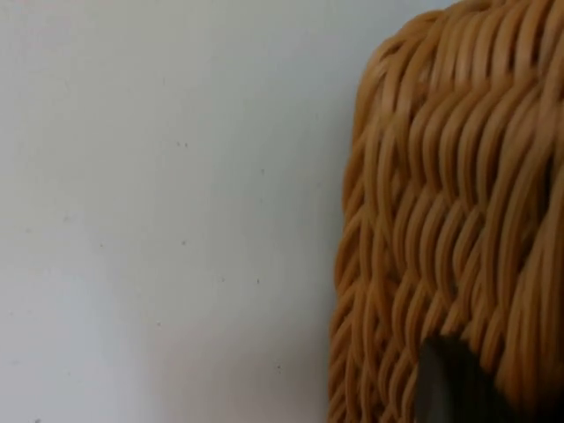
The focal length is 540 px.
Of the spot at (x=446, y=385) and the spot at (x=419, y=176), the more distant from the viewpoint is the spot at (x=419, y=176).
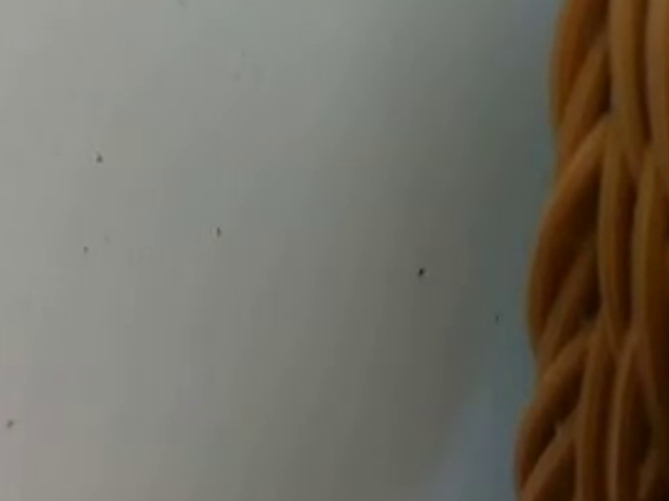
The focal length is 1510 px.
Of the spot at (x=381, y=334) and the spot at (x=211, y=112), the more distant from the viewpoint is the spot at (x=381, y=334).
